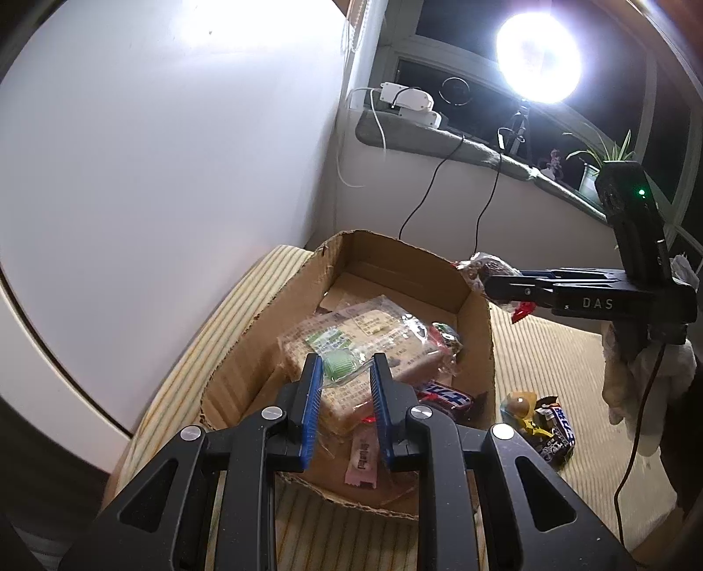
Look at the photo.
I need to know: is the spot at (306, 350) over 10 cm from the camera? Return JSON.
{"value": true}

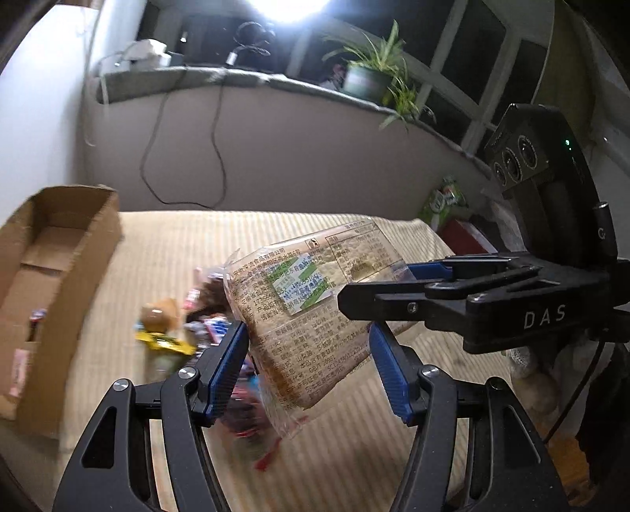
I need to know: is the spot at (197, 381) over 3 cm from the camera? Return JSON.
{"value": true}

